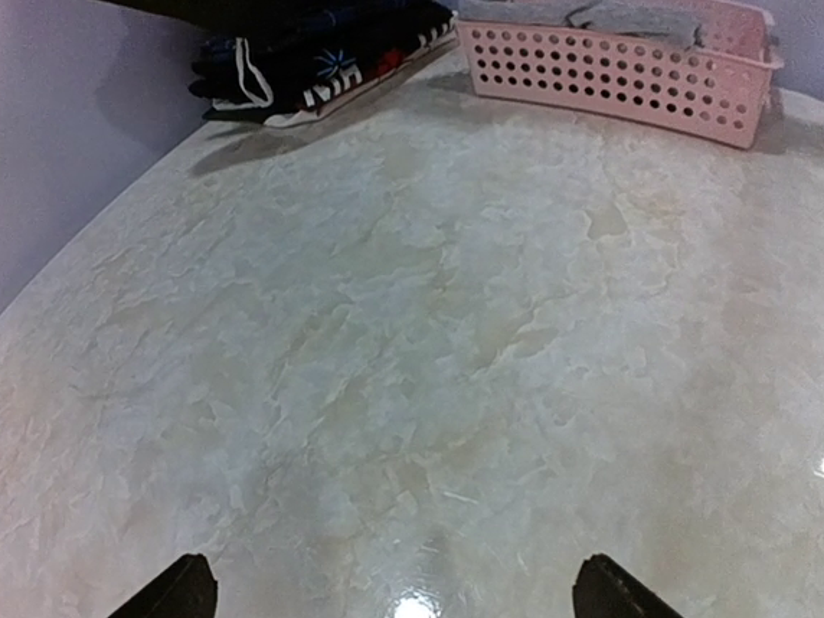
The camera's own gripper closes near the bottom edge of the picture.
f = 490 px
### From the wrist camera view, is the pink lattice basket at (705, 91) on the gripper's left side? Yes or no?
no

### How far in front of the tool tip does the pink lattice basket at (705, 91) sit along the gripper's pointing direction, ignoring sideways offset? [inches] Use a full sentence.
Along the gripper's pointing direction, the pink lattice basket at (705, 91) lies ahead of the fingertips by 11.6 in.

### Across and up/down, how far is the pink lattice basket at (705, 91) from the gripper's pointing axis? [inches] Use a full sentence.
To center the pink lattice basket at (705, 91) on the tool axis, the gripper moves 9.7 in to the right and 5.3 in up.

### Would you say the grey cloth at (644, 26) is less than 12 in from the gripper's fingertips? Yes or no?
no

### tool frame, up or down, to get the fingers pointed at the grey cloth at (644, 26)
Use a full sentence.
In the gripper frame, the vertical direction toward the grey cloth at (644, 26) is up.

